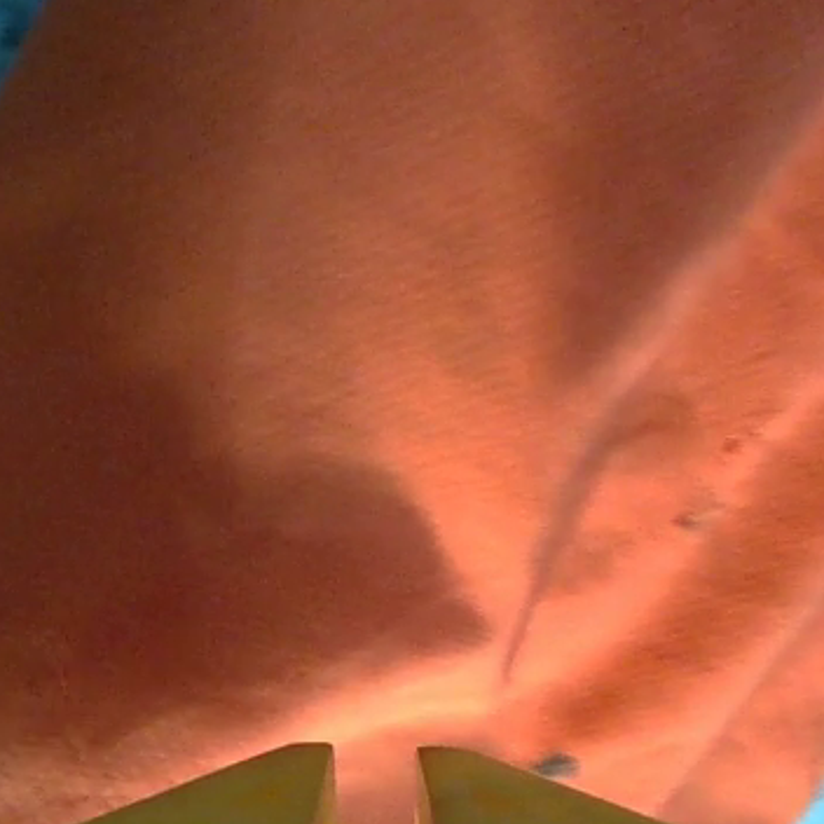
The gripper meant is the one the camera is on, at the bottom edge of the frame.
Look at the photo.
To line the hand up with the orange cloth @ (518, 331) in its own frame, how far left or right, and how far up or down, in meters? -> Go 0.017 m right and 0.036 m up.
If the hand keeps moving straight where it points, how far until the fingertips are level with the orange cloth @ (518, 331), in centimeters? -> Roughly 3.8 cm.
